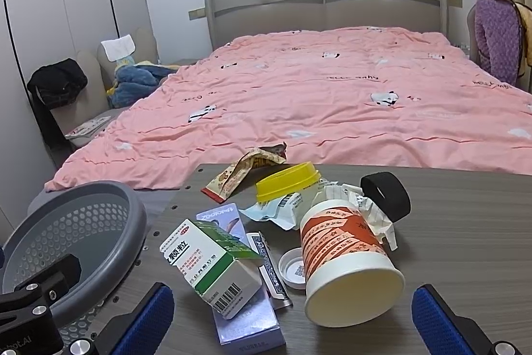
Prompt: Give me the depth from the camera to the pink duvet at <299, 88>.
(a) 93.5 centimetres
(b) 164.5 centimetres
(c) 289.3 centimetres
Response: a

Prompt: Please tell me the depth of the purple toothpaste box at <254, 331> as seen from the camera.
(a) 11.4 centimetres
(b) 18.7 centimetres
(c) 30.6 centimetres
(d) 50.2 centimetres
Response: b

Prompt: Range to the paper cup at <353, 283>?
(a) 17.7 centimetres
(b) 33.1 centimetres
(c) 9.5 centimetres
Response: a

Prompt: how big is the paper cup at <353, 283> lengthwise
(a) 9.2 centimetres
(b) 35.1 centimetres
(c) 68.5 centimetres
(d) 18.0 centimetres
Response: a

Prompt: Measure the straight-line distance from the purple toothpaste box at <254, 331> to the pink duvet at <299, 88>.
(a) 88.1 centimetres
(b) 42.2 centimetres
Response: a

